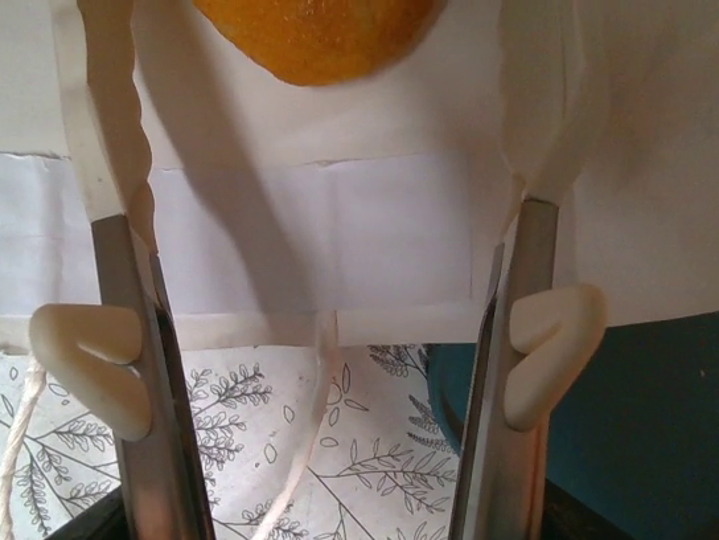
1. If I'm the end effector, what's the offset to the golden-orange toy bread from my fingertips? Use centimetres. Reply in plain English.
Roughly 0 cm to the left, 8 cm up and 9 cm forward.
